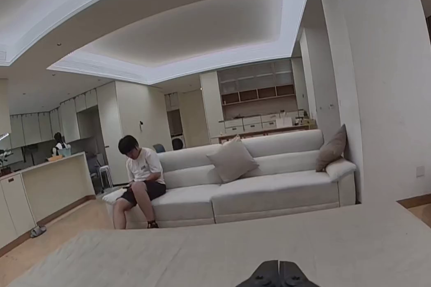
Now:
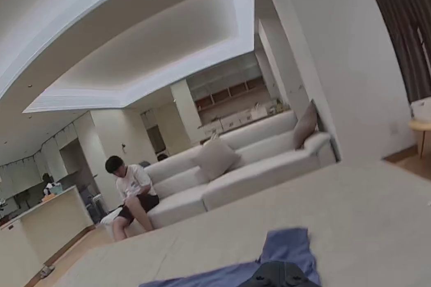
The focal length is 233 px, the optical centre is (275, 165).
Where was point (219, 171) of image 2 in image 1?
[234, 176]
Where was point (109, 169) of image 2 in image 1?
[121, 149]
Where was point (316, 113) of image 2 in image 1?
[346, 139]
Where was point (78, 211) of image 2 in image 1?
[82, 177]
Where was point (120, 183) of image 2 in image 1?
[130, 163]
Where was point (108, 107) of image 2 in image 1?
[134, 81]
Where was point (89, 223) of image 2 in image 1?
[90, 192]
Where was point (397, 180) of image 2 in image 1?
[427, 243]
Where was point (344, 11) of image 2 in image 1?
[397, 42]
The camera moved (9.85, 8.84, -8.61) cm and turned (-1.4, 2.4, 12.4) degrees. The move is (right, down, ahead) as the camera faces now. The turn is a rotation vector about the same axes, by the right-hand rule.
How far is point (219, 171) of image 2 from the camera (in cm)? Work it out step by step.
Match in image 1: (234, 176)
Lens distortion: small
Without the rotation = (234, 176) rotated by (1.4, -2.4, -12.4) degrees = (227, 180)
Parallax in y = 180 - 171 = 9 px, too small to triangulate
Depth by eye ~ 254.0 cm
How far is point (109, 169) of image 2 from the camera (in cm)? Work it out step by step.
Match in image 1: (121, 149)
Lens distortion: too large to triangulate
Depth by eye ~ 223.6 cm
